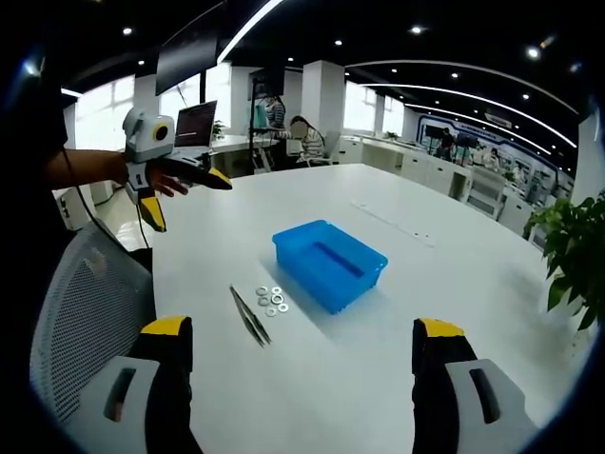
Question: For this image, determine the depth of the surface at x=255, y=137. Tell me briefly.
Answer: 2.20 metres from the camera.

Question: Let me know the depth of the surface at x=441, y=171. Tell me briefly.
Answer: 1.97 metres, roughly.

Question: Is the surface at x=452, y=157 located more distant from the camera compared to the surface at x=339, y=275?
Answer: yes

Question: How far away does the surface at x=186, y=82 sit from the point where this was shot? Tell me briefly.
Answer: That's 2.75 metres.

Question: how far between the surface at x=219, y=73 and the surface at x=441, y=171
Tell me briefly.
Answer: Close to 4.41 metres.

